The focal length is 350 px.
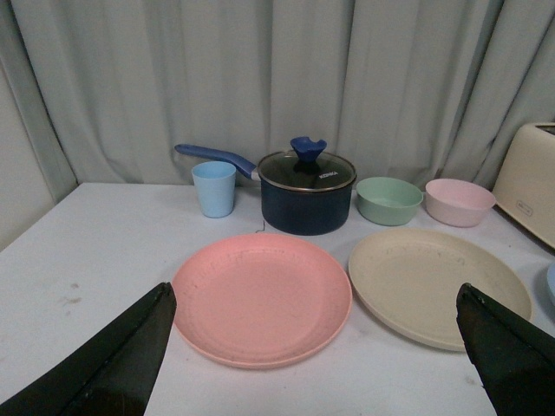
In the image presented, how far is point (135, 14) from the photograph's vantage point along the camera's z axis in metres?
0.525

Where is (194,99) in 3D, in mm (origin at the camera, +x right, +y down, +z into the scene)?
(-145, -200, 605)

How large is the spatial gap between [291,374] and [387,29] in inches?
20.08

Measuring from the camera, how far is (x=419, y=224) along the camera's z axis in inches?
24.46

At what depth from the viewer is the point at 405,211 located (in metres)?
0.589

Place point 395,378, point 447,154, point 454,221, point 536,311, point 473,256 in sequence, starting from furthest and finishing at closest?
point 447,154 > point 454,221 > point 473,256 > point 536,311 > point 395,378

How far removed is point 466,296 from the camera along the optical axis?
9.5cm

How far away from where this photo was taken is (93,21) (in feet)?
1.781

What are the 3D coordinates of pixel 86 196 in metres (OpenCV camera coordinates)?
(-0.380, -0.033, 0.684)

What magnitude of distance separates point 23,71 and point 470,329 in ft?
2.377

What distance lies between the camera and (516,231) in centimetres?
60.6

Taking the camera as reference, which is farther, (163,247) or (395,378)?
(163,247)

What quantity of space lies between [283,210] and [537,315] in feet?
1.222

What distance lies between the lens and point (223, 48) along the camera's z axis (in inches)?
22.01

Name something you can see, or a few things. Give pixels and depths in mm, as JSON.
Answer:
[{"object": "beige plate", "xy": [438, 284], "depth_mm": 474}, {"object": "pink plate", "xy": [262, 297], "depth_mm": 453}]

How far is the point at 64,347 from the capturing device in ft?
1.273

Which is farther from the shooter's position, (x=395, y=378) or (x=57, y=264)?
(x=57, y=264)

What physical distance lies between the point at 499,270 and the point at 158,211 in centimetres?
55.7
